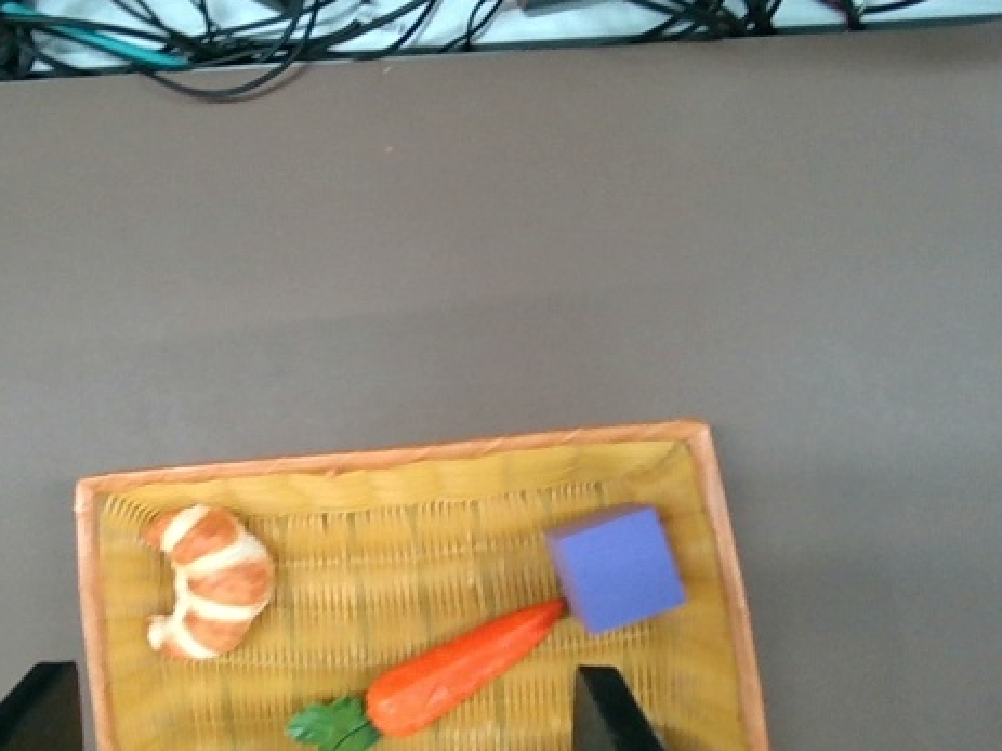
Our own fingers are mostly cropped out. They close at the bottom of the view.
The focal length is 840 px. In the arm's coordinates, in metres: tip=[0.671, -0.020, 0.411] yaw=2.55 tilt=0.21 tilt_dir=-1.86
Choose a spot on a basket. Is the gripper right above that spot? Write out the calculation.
Basket: at (403, 546)
Going straight down, the gripper lands at: (403, 555)
Offset right in the image ≈ 0.000 m
Offset up in the image ≈ 0.006 m
Image right, in the arm's axes = (cos(yaw), sin(yaw)) = (cos(2.55), sin(2.55)) = (-0.830, 0.558)
Image up, in the arm's axes = (-sin(yaw), cos(yaw)) = (-0.558, -0.830)
Move = offset right × image right + offset up × image up = 0.000 × (-0.830, 0.558) + 0.006 × (-0.558, -0.830) = (-0.003, -0.005) m
New position = tip + move = (0.671, -0.020) + (-0.003, -0.005) = (0.668, -0.025) m
Distance to move = √((-0.003)² + (-0.005)²) = 0.006 m
Lined up (within 0.02 m)? 0.006 < 0.02, so yes
